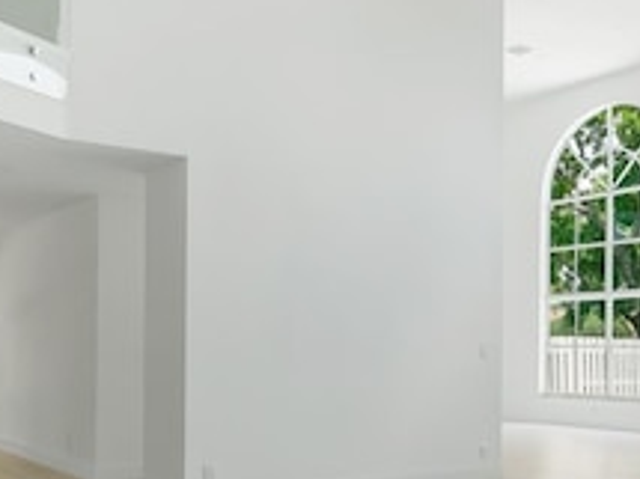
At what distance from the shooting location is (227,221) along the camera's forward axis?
6.29 m

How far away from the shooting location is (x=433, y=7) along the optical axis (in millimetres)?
7526

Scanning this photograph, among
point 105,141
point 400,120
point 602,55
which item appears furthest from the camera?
point 602,55

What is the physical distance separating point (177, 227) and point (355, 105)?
173 centimetres

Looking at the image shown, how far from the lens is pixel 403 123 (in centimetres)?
722

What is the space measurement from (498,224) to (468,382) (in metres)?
1.37

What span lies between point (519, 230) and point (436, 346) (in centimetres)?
706

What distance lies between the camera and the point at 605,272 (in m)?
12.4

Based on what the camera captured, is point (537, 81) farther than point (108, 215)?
Yes

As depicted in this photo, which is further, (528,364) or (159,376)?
(528,364)

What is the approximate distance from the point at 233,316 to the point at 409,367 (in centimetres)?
156

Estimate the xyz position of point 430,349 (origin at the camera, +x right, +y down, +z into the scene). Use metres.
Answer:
(0.90, 0.89, 7.08)

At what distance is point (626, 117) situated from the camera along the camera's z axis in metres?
12.4

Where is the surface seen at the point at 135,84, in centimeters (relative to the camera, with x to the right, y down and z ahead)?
(-113, -94, 603)

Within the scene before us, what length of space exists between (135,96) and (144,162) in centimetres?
54

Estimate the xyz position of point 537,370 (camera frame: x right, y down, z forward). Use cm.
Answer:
(331, 199, 1317)

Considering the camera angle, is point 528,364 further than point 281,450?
Yes

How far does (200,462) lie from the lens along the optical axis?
19.4 ft

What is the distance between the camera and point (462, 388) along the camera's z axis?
7243 mm

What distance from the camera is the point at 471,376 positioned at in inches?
287

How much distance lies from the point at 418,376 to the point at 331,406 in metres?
0.85

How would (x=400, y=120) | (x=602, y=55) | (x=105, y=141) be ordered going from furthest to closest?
(x=602, y=55) > (x=400, y=120) > (x=105, y=141)

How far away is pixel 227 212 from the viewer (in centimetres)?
629
